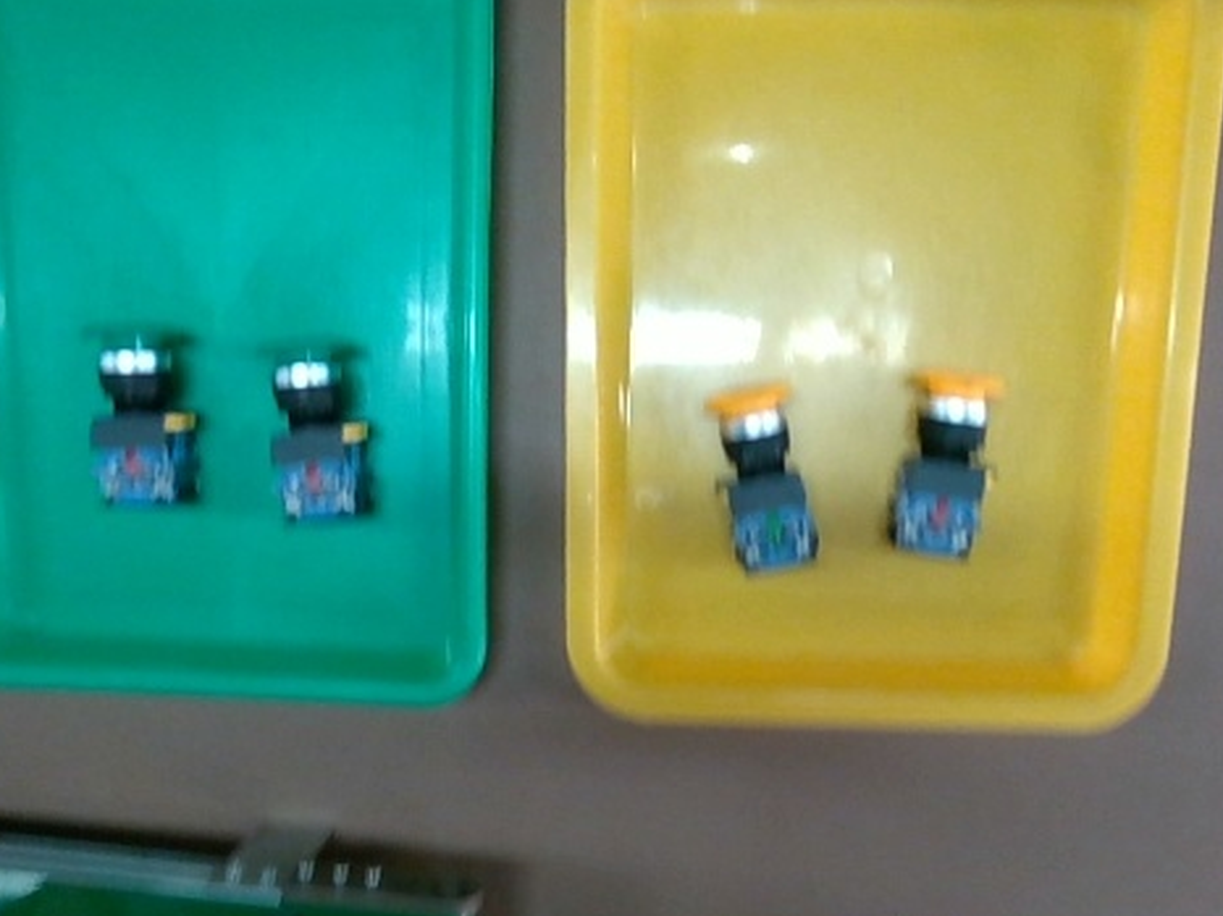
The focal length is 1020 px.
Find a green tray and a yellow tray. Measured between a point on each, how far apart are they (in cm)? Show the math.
Green tray: at (224, 145), depth: about 44.5 cm
Yellow tray: at (862, 169), depth: about 44.0 cm
Gap in the image plane: about 28.1 cm
Depth gap = 44.5 - 44.0 = 0.5 cm
Distance = sqrt(gap in the image plane^2 + depth gap^2) = sqrt(28.1^2 + 0.5^2) = 28.1 cm
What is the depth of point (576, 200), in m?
0.422
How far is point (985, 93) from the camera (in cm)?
43.4
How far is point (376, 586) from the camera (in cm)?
47.6
